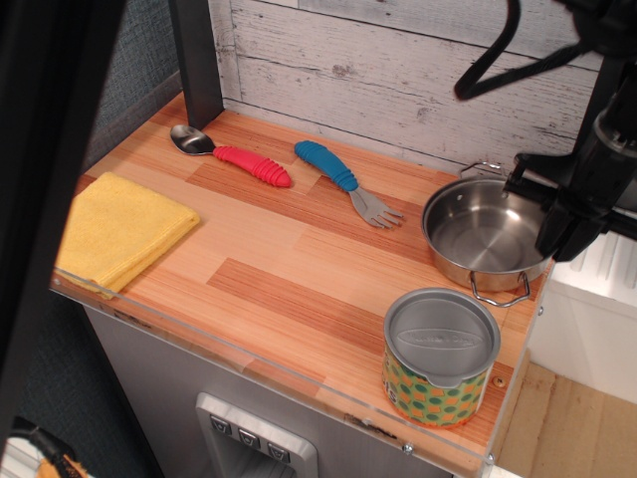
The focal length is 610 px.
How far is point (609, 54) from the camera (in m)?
0.260
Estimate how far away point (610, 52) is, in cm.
26.1
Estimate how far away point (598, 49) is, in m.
0.263
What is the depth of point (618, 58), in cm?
25.5
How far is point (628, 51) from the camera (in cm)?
25.6
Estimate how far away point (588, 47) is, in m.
0.264
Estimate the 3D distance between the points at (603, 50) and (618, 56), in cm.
1.0
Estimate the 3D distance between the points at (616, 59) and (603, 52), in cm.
0.7
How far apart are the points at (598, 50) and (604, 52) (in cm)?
0.3
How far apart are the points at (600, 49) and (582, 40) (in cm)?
0.9
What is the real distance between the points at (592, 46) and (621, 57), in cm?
1.4
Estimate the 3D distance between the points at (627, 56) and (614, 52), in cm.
0.8
